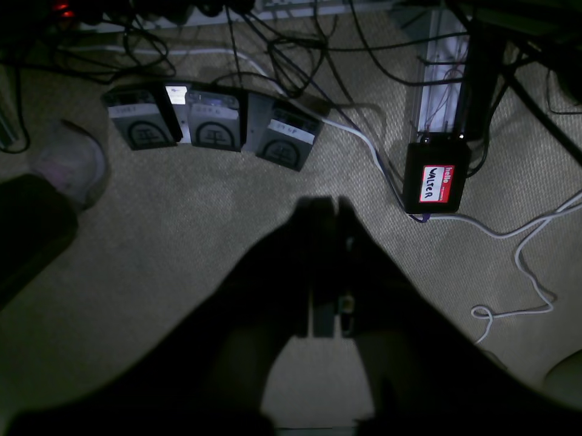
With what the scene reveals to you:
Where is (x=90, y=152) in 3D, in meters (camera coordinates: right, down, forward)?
(-0.379, -0.124, 0.660)

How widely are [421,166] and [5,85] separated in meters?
0.74

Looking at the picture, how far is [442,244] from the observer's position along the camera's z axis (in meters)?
0.71

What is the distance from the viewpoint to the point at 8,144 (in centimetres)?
67.4

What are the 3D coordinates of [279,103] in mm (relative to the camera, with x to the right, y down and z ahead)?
(-18, -196, 569)

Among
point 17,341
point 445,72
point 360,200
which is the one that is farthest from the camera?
point 17,341

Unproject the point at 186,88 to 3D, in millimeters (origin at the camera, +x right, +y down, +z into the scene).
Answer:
(-172, -215, 566)

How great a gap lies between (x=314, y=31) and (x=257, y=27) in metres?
0.09

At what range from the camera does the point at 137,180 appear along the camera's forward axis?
2.259ft

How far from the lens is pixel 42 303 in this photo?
0.91m

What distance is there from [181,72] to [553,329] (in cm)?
108.2

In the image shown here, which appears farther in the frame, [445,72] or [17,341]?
[17,341]

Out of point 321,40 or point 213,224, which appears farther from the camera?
point 213,224

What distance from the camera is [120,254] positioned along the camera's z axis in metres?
0.80

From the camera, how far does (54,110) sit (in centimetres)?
63.3

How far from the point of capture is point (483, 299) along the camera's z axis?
79.2cm

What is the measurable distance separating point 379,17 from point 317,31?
0.306ft

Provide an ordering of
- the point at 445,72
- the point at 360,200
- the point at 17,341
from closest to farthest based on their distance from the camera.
the point at 445,72 < the point at 360,200 < the point at 17,341

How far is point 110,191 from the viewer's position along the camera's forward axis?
711mm

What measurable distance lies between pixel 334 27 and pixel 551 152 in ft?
1.47

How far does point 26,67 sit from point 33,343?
2.627 feet

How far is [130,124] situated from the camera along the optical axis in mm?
586

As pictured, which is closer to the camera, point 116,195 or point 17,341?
point 116,195
